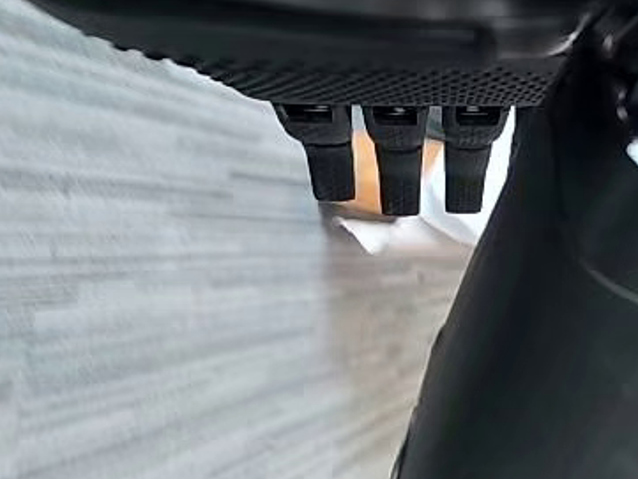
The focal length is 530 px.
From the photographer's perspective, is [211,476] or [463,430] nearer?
[463,430]

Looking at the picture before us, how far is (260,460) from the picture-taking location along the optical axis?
39.50 inches

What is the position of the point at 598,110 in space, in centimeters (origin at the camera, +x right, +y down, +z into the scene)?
(2.9, -1.4, 5.2)

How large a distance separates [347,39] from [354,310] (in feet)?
3.342

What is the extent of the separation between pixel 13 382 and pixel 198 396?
0.808 ft

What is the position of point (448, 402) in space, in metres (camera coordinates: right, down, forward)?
(0.018, 0.022, 0.072)

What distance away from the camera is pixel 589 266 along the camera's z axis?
5.1 cm

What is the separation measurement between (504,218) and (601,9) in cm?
2.6

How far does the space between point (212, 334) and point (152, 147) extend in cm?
29.1

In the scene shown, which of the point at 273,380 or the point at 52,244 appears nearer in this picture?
the point at 52,244

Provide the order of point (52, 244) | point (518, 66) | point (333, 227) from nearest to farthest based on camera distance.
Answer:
1. point (518, 66)
2. point (52, 244)
3. point (333, 227)

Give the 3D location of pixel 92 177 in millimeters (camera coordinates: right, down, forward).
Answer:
(-253, -74, 694)

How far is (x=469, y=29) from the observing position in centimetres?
5.8

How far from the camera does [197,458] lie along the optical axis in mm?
900

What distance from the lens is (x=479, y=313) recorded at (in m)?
0.066

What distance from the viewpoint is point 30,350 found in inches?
27.55

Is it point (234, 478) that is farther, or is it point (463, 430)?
point (234, 478)

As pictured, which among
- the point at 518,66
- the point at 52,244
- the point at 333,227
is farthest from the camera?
the point at 333,227

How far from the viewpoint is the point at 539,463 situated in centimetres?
6.4

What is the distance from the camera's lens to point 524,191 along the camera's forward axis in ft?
0.192

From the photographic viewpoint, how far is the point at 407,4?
5.4 cm

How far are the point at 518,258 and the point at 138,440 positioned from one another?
84.9 centimetres

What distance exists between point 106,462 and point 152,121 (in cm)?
44.7
